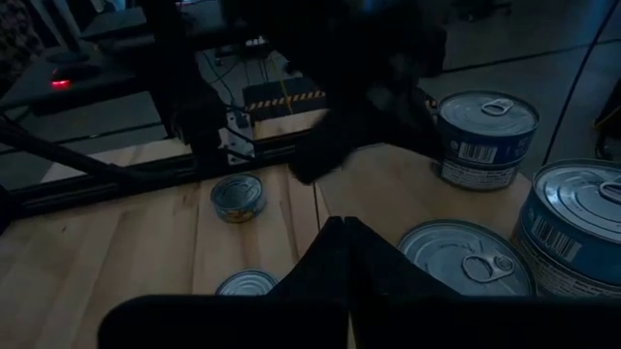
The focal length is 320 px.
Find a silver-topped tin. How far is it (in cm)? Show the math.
Pixel: (238, 198)
Edge pixels: (214, 206), (262, 190)
Apparent size = √((262 - 214)² + (206 - 190)²) = 51 px
Physical size ≈ 7.9 cm
Depth = focal length × physical size / apparent size = 320 × 7.9 / 51 = 49.6 cm
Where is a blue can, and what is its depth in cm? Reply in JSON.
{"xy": [488, 121], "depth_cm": 28.7}
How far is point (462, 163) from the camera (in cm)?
29.4
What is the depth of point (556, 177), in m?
0.219
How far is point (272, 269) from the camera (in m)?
0.425
